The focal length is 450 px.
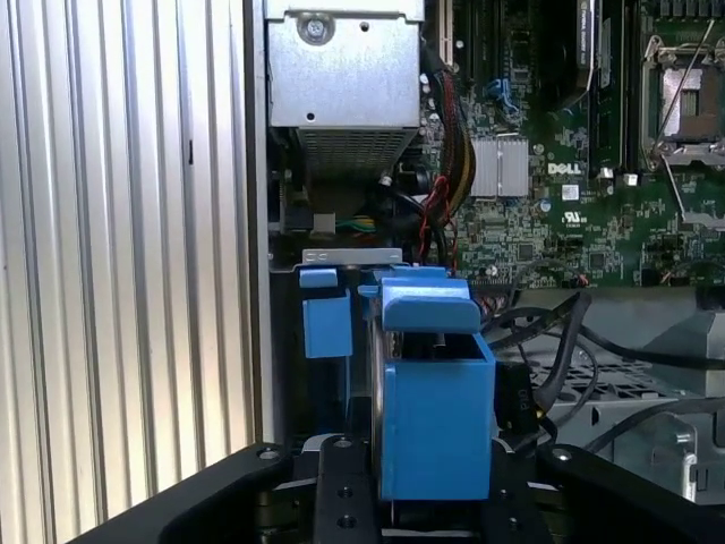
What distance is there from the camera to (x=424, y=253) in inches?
11.50

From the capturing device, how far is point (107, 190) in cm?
33.2

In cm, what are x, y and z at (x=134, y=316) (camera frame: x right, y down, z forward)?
(-17.2, 2.9, 33.7)

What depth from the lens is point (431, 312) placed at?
88mm

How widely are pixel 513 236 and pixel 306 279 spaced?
8.23 inches

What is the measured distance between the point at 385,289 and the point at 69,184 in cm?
33.1

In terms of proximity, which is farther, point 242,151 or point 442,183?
point 242,151

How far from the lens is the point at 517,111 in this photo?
33.9 cm

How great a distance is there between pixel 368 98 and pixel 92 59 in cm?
26.1

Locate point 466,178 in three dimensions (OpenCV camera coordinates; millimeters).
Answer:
(64, -61, 273)

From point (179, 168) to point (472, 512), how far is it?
1.057ft

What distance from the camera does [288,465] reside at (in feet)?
0.339

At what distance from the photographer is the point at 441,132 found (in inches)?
13.07

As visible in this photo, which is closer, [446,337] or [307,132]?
[446,337]

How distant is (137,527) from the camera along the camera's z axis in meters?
0.077

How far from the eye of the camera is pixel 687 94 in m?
0.350

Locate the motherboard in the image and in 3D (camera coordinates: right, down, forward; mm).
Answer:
(566,170), at (159, -83, 346)

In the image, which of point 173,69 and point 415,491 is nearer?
point 415,491
